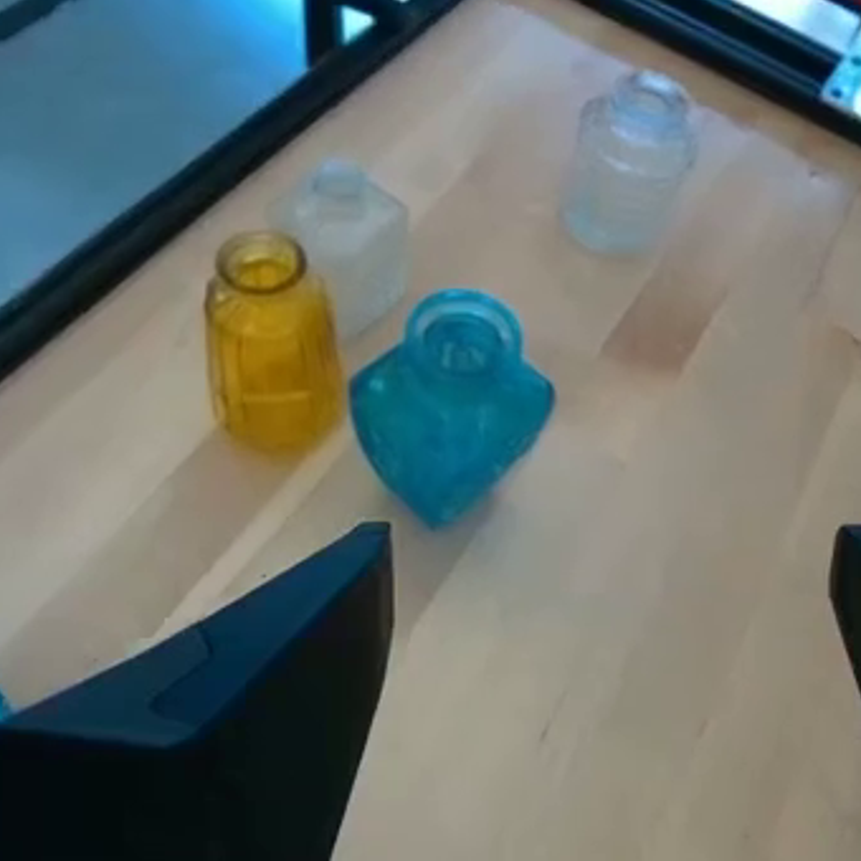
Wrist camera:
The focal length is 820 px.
So is the upright teal vase left of the fingers, or right of them?
=> For the upright teal vase, it's left.
How far should the end effector advance along its axis to be level with the upright teal vase? In centimeters, please.
=> The upright teal vase is 21.8 centimeters ahead.
